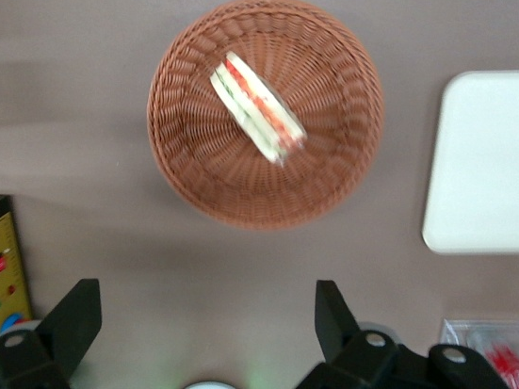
Q1. What's the minimum gripper opening that fits around the sandwich at (258, 118)?
A1. 2.1 inches, roughly.

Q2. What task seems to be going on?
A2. The gripper seems to be handling items on a table, perhaps putting food into or taking it out of a container.

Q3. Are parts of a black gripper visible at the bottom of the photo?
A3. Yes, they are.

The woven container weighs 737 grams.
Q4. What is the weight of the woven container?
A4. 737 grams

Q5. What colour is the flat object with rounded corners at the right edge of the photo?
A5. White

